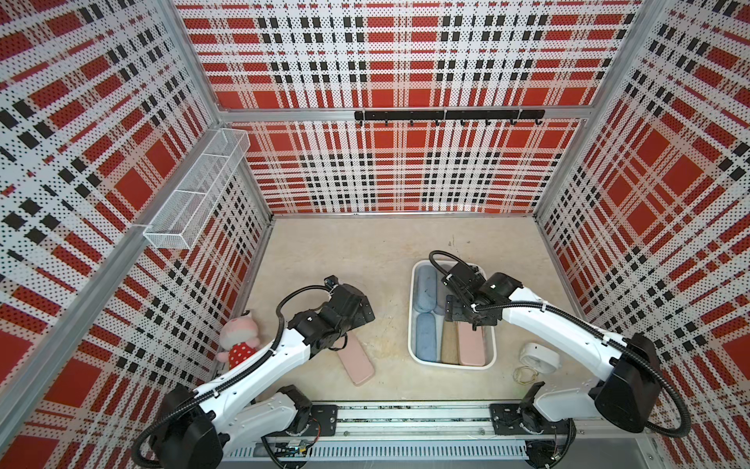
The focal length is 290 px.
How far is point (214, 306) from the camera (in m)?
0.92
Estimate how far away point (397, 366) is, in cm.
84.6
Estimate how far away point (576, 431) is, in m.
0.72
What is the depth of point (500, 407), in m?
0.76
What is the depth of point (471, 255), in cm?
109.5
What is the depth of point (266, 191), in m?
1.18
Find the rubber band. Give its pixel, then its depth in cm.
(534, 374), 81.4 cm
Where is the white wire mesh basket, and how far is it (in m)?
(178, 223), 0.698 m
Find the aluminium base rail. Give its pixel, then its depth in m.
(490, 426), 0.743 m
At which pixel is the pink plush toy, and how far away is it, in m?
(234, 332), 0.835 m
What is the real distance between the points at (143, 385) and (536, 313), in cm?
85.5
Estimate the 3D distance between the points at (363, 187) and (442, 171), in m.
0.33
